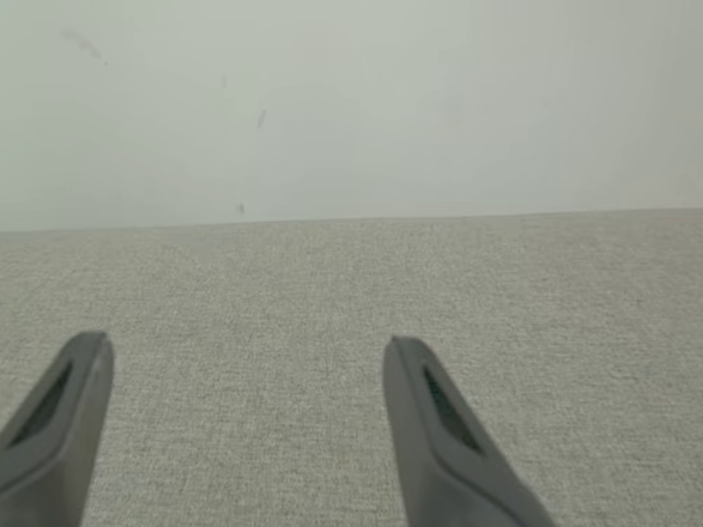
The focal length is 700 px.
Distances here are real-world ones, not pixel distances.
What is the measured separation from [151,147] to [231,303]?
0.39 meters

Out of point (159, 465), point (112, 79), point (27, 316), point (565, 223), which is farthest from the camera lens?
point (112, 79)

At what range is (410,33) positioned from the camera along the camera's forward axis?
610 millimetres

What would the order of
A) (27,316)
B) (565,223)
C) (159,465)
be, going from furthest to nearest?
(565,223), (27,316), (159,465)

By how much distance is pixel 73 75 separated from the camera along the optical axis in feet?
2.03

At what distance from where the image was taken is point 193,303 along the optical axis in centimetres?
32.1

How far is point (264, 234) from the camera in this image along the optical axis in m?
0.40

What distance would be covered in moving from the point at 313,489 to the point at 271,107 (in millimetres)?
475

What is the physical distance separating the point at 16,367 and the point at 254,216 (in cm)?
43.7

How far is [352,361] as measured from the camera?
0.28 meters

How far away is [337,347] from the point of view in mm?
289

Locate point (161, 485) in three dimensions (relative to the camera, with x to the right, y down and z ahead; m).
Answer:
(-0.062, 0.073, 0.221)

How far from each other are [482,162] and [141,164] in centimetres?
32.8

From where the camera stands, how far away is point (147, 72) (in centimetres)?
61.9

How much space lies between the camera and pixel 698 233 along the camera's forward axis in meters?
0.40

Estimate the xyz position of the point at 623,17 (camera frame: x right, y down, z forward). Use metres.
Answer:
(0.223, -0.205, 0.609)

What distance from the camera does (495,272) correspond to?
35.0cm

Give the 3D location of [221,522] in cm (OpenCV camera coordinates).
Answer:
(-4.0, 8.0, 21.1)

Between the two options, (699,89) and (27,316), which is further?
(699,89)

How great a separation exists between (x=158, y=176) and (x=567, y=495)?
0.54 meters

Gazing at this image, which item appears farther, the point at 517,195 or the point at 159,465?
the point at 517,195

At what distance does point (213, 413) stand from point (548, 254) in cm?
20.1

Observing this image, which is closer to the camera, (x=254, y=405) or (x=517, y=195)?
(x=254, y=405)
